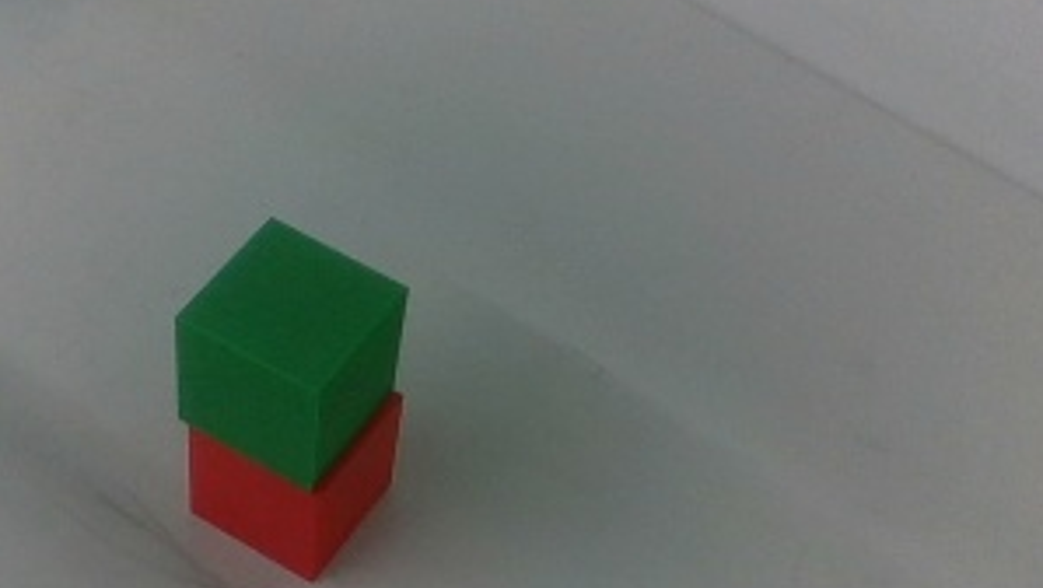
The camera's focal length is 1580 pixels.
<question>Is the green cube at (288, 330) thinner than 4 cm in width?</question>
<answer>No</answer>
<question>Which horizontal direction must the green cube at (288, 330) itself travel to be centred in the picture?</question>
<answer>Right</answer>
